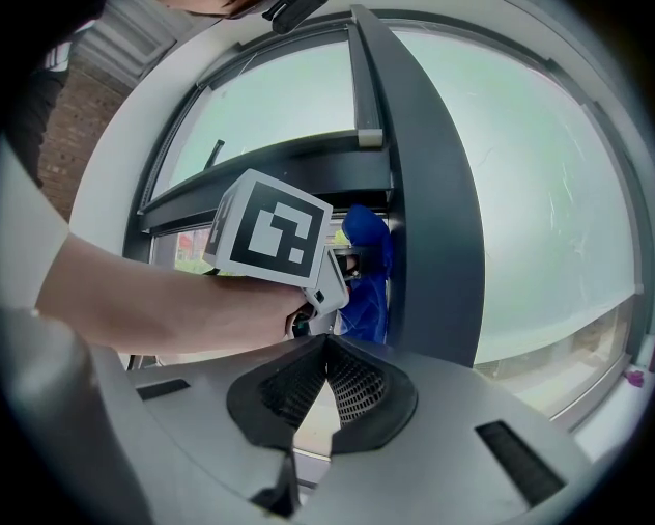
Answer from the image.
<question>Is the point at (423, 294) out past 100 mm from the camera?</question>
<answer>Yes</answer>
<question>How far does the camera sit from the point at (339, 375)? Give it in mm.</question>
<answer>89 mm</answer>
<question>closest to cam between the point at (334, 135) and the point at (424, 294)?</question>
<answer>The point at (424, 294)</answer>
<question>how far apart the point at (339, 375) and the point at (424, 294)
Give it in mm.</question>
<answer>102 mm</answer>
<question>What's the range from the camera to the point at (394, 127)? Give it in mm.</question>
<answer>136 mm</answer>
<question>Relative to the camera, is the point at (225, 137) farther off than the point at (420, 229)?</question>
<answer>Yes</answer>
